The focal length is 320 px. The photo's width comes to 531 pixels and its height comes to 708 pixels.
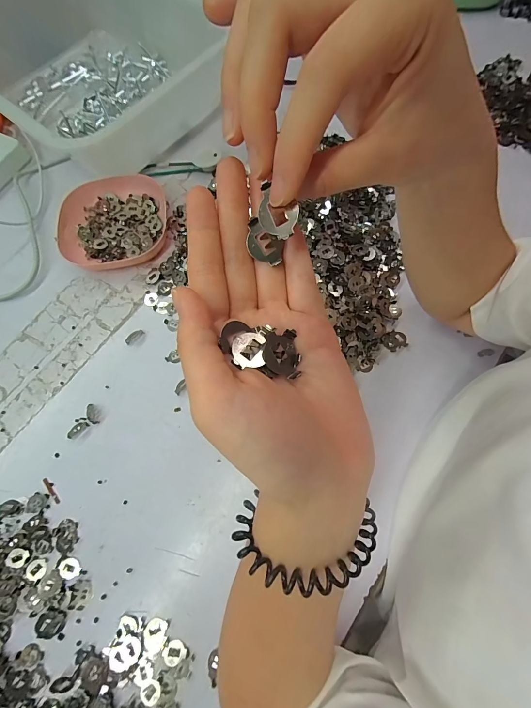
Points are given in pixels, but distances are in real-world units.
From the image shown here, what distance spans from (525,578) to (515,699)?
0.045 m

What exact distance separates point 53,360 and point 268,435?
35.9 centimetres

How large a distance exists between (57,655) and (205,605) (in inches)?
5.14

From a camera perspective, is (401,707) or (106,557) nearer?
(401,707)

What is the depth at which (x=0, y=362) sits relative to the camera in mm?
371

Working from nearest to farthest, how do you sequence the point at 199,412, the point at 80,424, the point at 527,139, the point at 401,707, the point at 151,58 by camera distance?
the point at 199,412, the point at 401,707, the point at 80,424, the point at 527,139, the point at 151,58

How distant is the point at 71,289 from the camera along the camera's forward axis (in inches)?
15.67

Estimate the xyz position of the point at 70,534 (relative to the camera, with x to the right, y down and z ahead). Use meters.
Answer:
(-0.186, 0.173, 0.306)

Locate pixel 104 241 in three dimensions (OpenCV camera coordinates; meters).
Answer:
(-0.208, -0.146, 0.412)

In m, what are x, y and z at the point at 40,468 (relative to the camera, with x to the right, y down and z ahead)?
(-0.230, 0.117, 0.327)

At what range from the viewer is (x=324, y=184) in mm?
126

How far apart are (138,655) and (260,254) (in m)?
0.340

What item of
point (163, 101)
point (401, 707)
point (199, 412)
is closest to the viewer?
point (199, 412)

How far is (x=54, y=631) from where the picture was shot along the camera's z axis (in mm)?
278

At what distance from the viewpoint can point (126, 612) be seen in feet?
0.926

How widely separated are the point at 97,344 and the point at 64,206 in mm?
209

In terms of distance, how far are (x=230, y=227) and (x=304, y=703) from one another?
0.257 m

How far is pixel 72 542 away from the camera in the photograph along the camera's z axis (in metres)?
0.303

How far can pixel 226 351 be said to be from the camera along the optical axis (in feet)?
0.443

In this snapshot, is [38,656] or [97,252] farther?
[97,252]

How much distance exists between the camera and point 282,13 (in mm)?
99

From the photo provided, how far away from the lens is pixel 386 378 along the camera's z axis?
1.126ft
